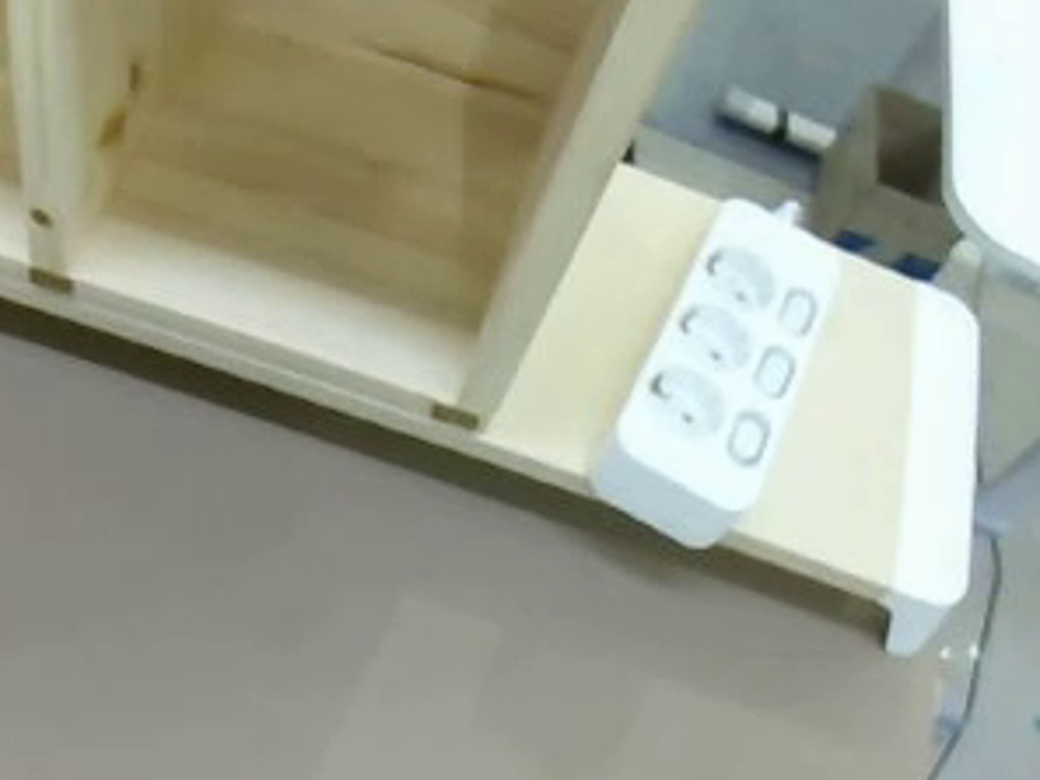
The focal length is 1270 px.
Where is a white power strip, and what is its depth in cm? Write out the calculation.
Position in the image: (737, 365)
Edges: (657, 341), (790, 404)
Size in the image = sqrt((790 - 657)^2 + (404 - 341)^2) = 147 px
Actual size ≈ 6.7 cm
Distance from the camera = focal length * actual size / size in the image = 1270 * 6.7 / 147 = 57.9 cm
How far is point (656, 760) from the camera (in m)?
0.576
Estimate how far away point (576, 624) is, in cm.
59.4
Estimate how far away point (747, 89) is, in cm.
216.8
